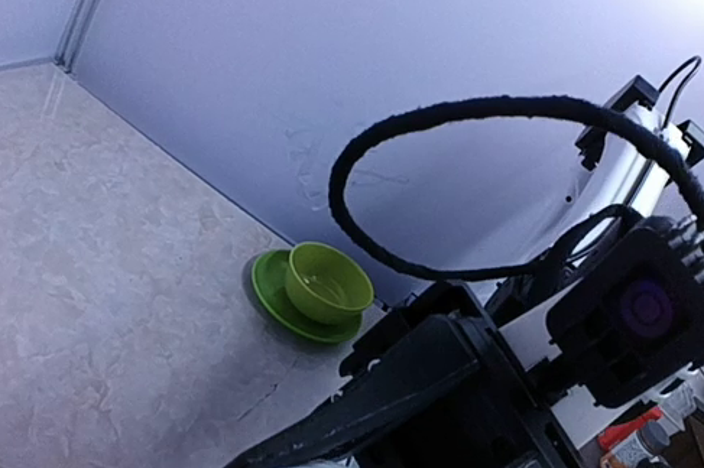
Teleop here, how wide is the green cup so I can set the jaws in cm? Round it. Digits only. 11
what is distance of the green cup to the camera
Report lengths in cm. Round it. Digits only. 64
